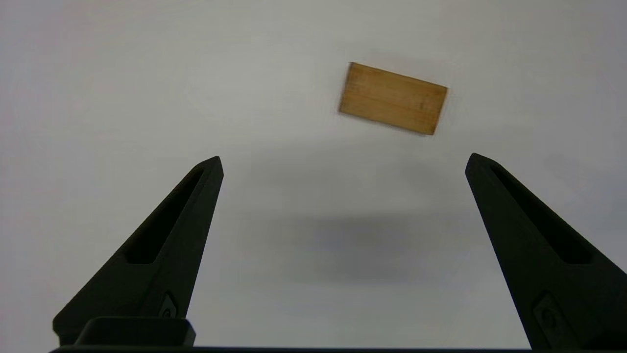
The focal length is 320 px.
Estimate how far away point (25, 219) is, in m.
0.238
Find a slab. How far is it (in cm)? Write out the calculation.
Pixel: (393, 98)
Edges: (344, 86), (441, 112)
Apparent size = sqrt((441 - 344)^2 + (112 - 86)^2) = 100 px
True size: about 6.5 cm
Depth = focal length * true size / apparent size = 320 * 6.5 / 100 = 20.8 cm
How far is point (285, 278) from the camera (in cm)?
23.9
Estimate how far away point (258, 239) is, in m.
0.236
